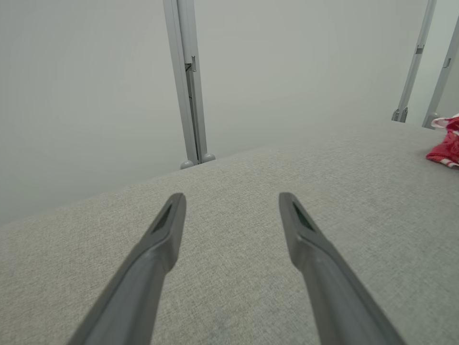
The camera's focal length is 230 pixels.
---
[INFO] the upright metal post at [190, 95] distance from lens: 62 cm
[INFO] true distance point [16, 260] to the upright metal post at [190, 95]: 51 cm
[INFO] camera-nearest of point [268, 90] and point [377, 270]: point [377, 270]
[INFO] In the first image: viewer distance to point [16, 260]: 22 cm
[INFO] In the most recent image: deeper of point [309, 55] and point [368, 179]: point [309, 55]
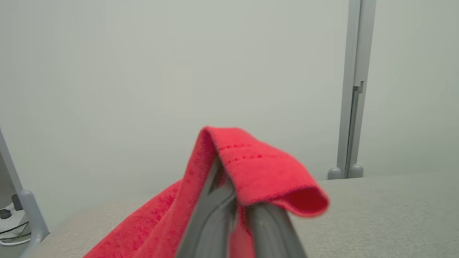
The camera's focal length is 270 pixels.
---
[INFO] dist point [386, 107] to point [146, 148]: 71 cm
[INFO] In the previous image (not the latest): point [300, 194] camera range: 27 cm
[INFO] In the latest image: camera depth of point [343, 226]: 38 cm
